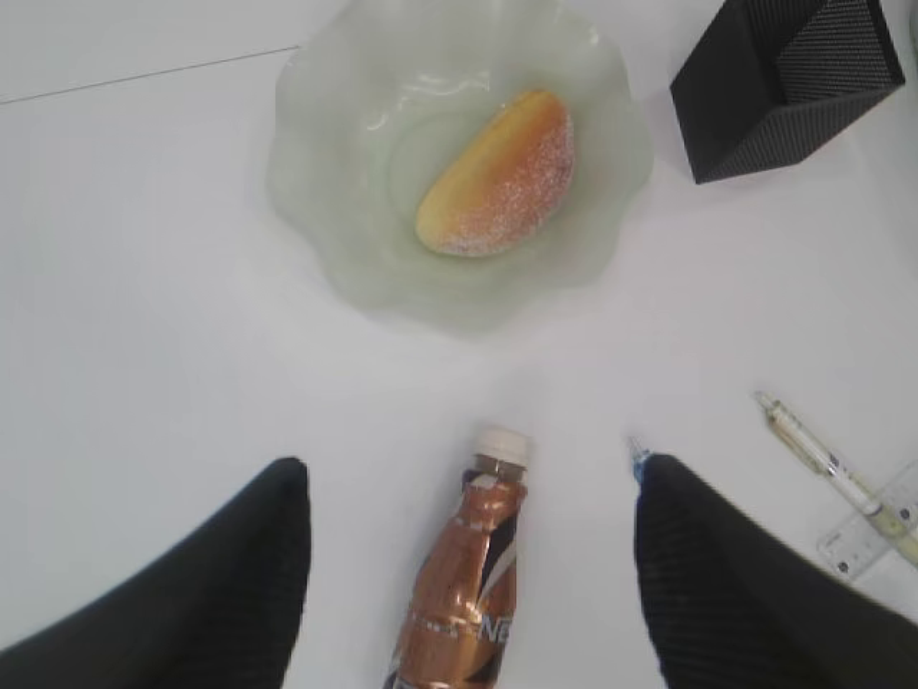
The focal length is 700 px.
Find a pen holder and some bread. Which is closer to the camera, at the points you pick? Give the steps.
Pen holder: at (779, 75), depth ≈ 45.8 cm
Bread: at (505, 185), depth ≈ 39.5 cm
Depths: 39.5 < 45.8
Closer to the camera: bread
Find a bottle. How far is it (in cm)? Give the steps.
Location: (453, 635)
Opposite edges: (429, 554), (515, 579)
Size in pixels = √((515 - 429)² + (579 - 554)²) = 90 px
Physical size ≈ 4.7 cm
Distance = focal length · physical size / size in pixels = 700 · 4.7 / 90 = 36.6 cm
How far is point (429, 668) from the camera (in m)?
0.36
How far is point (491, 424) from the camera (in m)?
0.43
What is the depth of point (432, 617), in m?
0.37
